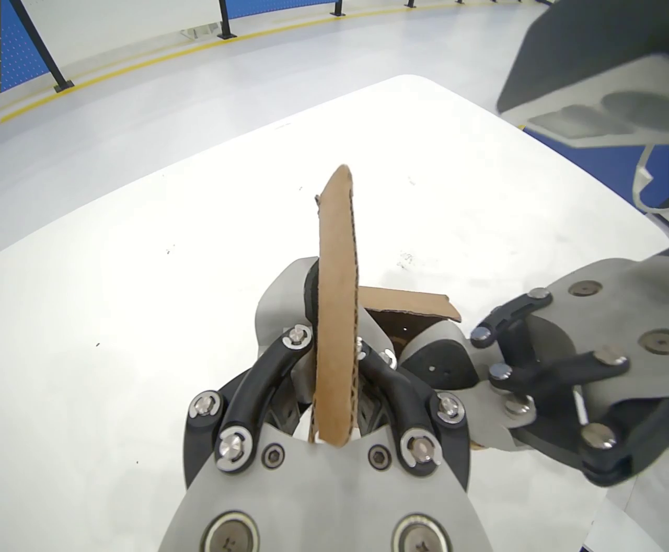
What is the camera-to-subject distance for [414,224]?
0.32m

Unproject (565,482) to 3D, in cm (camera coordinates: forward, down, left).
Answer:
(19.0, 17.2, -20.7)

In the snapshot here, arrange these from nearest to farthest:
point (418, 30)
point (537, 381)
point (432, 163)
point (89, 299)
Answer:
point (537, 381) < point (89, 299) < point (432, 163) < point (418, 30)

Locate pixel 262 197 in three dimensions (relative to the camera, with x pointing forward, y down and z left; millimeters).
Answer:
(322, -109, 82)

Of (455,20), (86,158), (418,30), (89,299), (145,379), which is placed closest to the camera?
(145,379)

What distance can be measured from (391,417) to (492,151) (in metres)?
0.50

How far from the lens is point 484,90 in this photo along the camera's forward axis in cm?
207.8

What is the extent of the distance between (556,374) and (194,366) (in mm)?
246

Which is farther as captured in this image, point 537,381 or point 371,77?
point 371,77

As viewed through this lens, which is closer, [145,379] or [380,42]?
[145,379]

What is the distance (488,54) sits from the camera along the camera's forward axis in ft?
8.15

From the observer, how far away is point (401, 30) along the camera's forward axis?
8.265 ft

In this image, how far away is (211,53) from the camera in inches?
74.61

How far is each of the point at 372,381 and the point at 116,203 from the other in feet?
1.25

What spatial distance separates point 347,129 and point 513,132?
0.31 meters

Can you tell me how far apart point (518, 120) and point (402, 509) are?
4.43 inches

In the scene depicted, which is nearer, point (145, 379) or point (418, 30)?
point (145, 379)

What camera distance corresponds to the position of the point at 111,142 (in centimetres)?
133.6

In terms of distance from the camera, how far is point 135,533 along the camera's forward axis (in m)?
0.16

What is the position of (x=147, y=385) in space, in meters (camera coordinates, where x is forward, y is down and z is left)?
(0.211, 0.090, 0.156)

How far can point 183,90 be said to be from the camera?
162.3cm

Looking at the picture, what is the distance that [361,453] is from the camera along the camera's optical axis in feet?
0.19

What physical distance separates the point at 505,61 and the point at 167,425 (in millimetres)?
3936
